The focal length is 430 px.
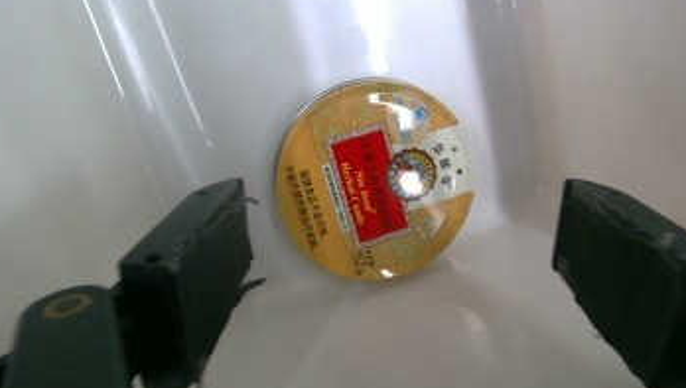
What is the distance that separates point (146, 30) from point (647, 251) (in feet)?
0.512

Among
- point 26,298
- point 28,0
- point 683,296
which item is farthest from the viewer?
point 26,298

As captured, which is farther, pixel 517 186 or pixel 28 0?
pixel 517 186

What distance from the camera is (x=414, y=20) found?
15.8 cm

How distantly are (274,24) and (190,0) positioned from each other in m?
0.029

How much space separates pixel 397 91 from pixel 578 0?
91 mm

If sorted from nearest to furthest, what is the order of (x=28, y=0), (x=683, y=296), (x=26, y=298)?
(x=683, y=296) → (x=28, y=0) → (x=26, y=298)

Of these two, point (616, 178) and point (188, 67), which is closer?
point (188, 67)

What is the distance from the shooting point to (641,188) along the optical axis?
0.613 ft

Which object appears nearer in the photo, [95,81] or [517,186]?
[95,81]

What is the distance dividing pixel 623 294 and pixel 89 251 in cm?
16.9

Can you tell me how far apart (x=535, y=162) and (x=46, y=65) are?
18.6 centimetres

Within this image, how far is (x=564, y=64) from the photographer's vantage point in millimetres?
169

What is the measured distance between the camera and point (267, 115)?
15.9 cm

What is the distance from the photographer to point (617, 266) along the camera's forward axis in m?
0.076

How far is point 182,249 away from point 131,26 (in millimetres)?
110

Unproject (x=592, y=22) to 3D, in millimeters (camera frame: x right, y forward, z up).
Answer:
(102, 166, 70)

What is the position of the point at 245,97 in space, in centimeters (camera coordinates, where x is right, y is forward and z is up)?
(-3.5, 15.7, 3.5)

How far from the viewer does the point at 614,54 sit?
0.171 m

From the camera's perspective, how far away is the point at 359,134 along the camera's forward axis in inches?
5.61

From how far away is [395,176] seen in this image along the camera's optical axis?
0.147 m

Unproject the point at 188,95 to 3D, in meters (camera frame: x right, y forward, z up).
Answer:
(-0.055, 0.154, 0.035)

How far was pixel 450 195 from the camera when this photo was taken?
0.496 feet
